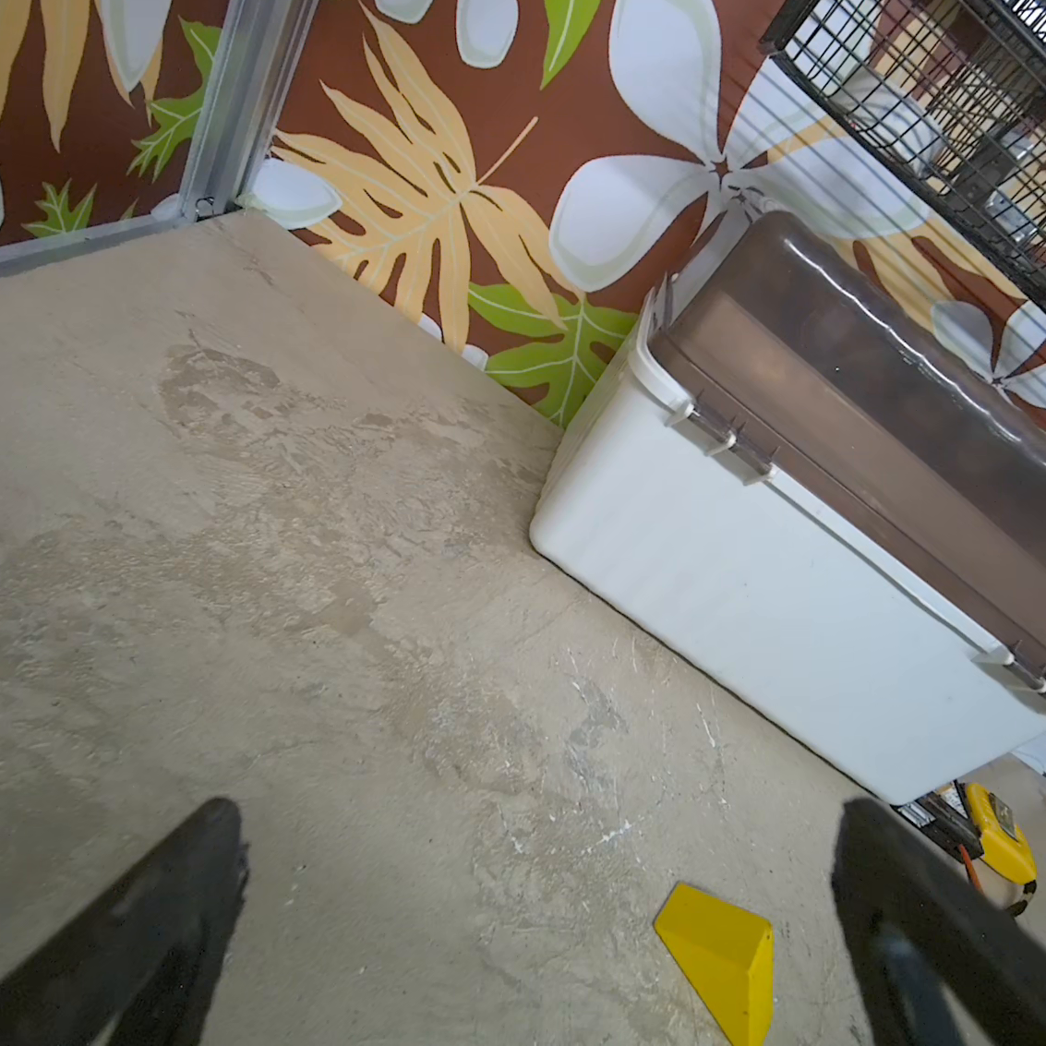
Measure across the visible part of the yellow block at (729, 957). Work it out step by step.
True size ~ 3.8 cm
Opposite edges: (691, 983), (771, 930)
Size in pixels = sqrt((771 - 691)**2 + (983 - 930)**2) = 96 px
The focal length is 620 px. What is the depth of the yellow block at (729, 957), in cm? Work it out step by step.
Distance from the camera = focal length * true size / size in pixels = 620 * 3.8 / 96 = 24.5 cm
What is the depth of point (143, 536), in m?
0.246
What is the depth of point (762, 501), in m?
0.326
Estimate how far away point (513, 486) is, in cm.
42.7
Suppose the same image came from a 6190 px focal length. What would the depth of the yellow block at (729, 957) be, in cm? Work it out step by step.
Distance from the camera = focal length * true size / size in pixels = 6190 * 3.8 / 96 = 245.0 cm
